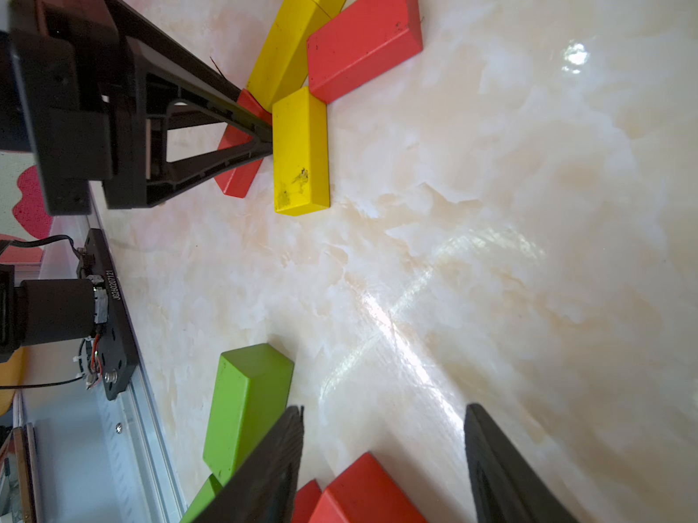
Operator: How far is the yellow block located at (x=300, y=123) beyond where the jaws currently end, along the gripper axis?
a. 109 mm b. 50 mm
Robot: a
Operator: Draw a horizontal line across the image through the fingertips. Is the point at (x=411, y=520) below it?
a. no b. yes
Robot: b
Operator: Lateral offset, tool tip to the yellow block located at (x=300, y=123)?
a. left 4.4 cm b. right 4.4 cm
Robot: a
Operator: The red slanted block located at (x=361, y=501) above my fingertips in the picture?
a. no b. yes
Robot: a
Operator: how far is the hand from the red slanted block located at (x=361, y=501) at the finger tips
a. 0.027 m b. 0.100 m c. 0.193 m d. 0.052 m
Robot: d
